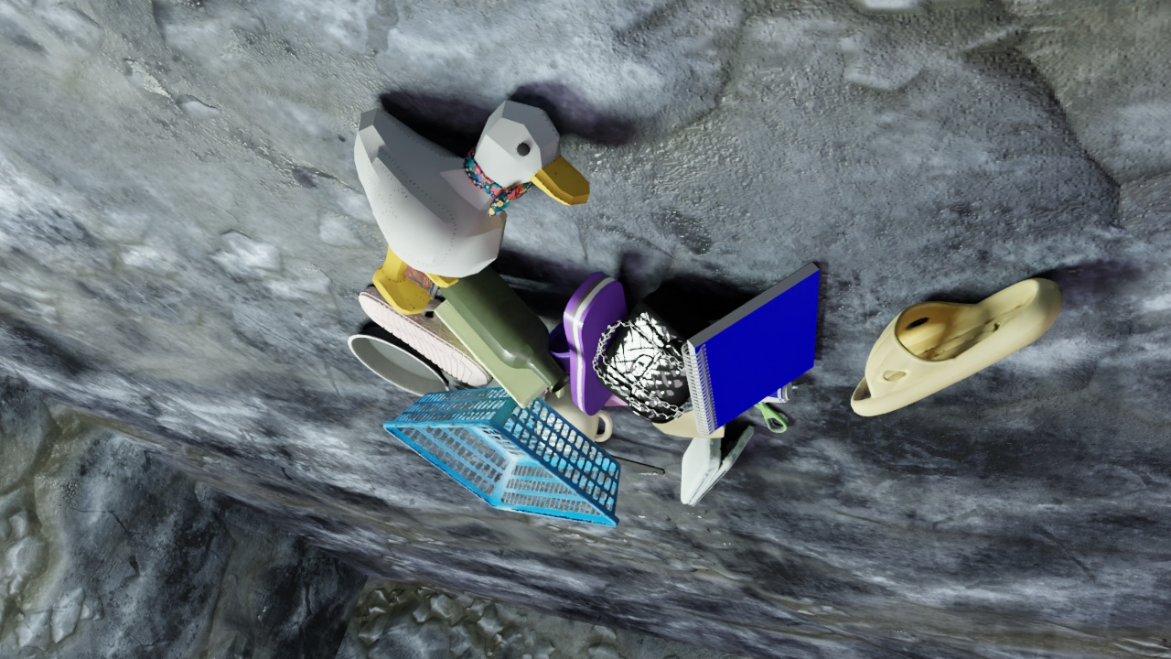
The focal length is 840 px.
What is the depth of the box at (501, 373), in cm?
111.5
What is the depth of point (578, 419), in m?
1.27
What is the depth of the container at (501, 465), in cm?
126.0
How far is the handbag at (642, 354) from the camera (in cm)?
101.8
